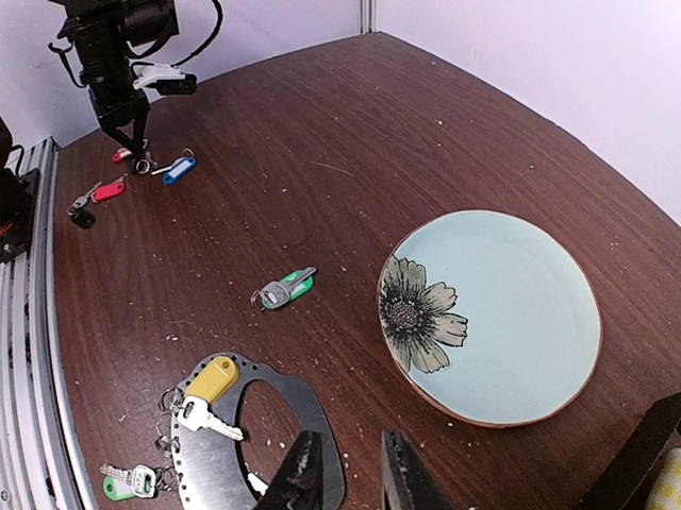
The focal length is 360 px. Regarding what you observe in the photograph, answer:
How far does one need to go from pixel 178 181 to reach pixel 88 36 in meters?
0.206

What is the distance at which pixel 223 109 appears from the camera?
1.632 feet

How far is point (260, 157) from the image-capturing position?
16.55 inches

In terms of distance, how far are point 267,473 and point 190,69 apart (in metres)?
0.686

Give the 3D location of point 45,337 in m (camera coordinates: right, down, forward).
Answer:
(-0.309, 0.088, 0.277)

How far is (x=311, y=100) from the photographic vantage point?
501mm

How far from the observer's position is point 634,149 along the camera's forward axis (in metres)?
0.371

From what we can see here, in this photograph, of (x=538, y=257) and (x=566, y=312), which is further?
(x=538, y=257)

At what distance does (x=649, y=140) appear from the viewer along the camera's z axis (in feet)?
1.131

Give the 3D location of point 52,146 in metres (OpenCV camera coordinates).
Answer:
(-0.555, -0.203, 0.510)

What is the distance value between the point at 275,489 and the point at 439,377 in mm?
203

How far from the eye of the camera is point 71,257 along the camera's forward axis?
1.100 feet

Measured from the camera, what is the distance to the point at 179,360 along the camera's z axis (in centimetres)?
26.8

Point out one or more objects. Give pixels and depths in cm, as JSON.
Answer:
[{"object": "pale green plate", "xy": [521, 308], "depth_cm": 27.9}, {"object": "yellow-tagged key", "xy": [211, 379], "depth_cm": 25.1}, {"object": "green-tagged key", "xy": [128, 483], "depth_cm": 20.0}]

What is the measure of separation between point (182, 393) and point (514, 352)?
0.858ft

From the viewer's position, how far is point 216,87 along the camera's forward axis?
54.9 centimetres

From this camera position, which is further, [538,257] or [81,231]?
[81,231]

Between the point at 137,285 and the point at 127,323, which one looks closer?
the point at 127,323
